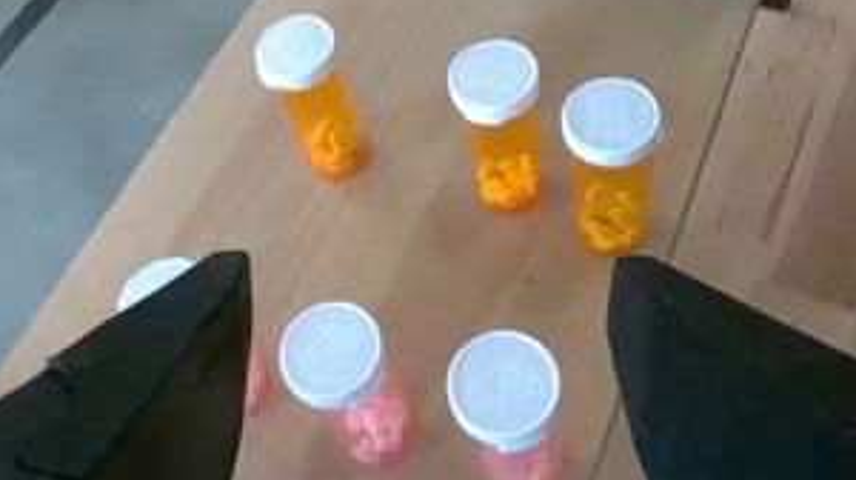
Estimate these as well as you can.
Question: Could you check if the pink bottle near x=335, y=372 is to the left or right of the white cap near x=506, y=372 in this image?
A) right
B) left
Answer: B)

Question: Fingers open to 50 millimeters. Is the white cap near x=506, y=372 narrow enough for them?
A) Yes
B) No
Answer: A)

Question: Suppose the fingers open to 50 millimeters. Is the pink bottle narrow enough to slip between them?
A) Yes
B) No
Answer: A)

